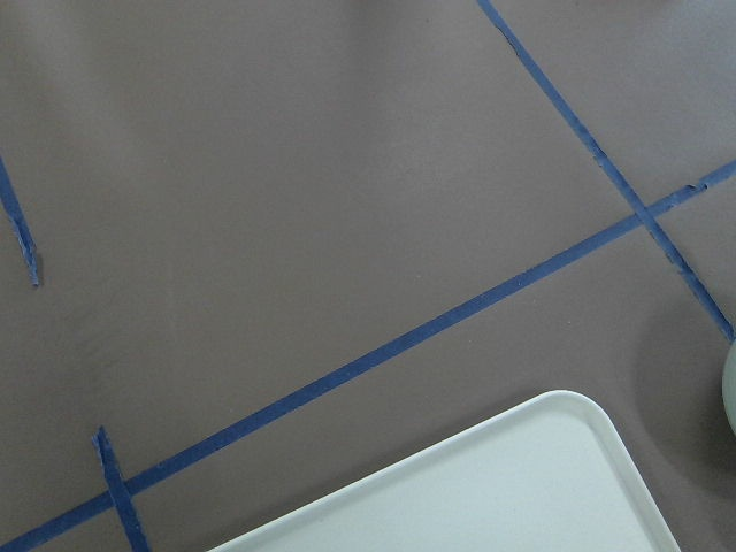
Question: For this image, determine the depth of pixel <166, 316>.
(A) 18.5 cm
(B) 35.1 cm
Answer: B

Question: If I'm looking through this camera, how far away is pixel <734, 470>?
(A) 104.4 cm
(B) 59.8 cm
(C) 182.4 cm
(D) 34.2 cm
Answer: D

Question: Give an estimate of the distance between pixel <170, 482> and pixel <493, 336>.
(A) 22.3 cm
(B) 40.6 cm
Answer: A

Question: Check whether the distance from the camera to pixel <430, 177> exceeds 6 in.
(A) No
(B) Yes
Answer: B

